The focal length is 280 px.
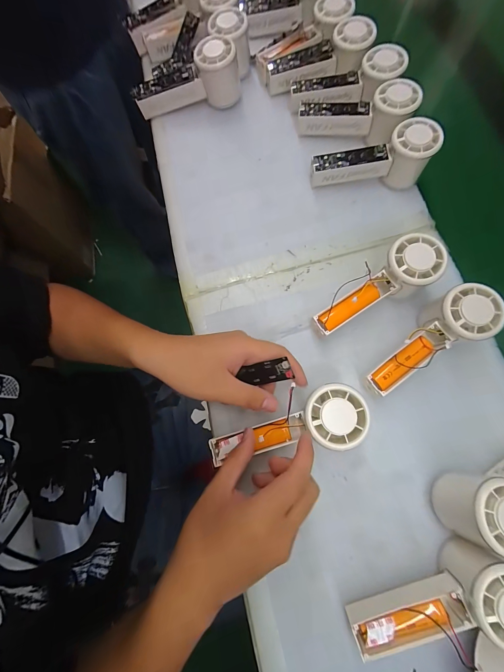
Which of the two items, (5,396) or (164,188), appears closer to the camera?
(5,396)

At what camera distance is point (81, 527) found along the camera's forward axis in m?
0.300

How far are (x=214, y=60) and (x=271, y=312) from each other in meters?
0.343

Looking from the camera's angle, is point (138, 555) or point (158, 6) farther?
point (158, 6)

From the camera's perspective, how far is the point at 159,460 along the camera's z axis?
43.6 cm

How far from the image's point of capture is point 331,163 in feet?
1.167

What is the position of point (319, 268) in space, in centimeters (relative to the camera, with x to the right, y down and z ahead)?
(8.6, -8.5, 34.9)

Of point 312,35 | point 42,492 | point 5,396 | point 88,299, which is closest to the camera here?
point 5,396

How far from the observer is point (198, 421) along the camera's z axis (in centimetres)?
47.5

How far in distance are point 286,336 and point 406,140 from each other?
0.279m

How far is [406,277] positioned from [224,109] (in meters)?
0.376

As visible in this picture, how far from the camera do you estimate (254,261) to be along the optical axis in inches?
14.07

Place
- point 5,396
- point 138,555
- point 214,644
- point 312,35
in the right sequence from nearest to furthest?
point 5,396, point 138,555, point 312,35, point 214,644

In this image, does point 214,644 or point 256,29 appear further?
point 214,644

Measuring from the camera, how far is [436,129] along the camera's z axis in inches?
12.94

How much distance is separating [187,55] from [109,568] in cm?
68.9

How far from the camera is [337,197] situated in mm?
380

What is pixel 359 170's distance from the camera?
0.359 meters

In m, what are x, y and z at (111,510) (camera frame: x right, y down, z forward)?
(-0.175, 0.218, 0.344)

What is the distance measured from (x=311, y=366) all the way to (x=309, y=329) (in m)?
0.044

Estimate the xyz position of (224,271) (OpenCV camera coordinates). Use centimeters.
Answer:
(-3.5, -8.2, 35.1)

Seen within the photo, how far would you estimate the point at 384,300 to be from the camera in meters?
0.334

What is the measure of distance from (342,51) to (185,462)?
650mm
